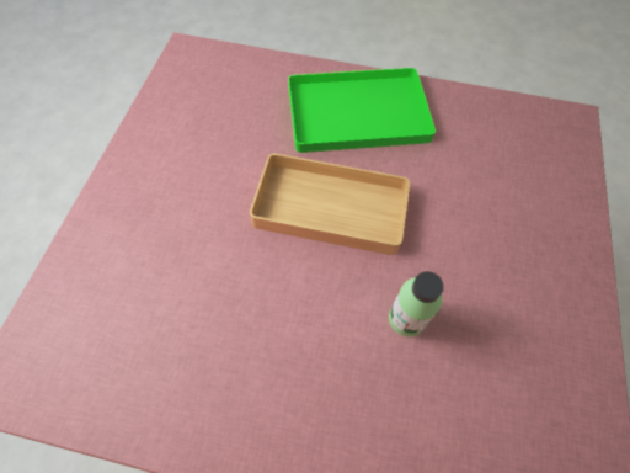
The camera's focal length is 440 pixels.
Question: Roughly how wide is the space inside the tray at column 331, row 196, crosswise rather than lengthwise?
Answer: ~10.3 centimeters.

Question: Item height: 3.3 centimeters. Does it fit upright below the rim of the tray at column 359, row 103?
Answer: No.

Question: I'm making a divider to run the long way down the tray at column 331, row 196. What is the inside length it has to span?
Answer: ~19.5 centimeters.

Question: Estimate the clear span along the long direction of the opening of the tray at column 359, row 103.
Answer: ~20.7 centimeters.

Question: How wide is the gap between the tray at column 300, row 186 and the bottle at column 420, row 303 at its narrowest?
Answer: ~6.4 centimeters.

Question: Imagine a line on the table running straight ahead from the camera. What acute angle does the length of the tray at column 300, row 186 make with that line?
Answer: ~80 deg.

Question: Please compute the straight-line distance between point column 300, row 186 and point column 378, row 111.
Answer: ~19.0 centimeters.

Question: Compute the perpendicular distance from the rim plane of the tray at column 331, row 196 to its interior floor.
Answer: ~2.6 centimeters.

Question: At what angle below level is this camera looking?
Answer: ~62 deg.

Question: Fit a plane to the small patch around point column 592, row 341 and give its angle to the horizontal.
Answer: ~0 deg.

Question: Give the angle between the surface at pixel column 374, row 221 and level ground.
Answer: ~0 deg.

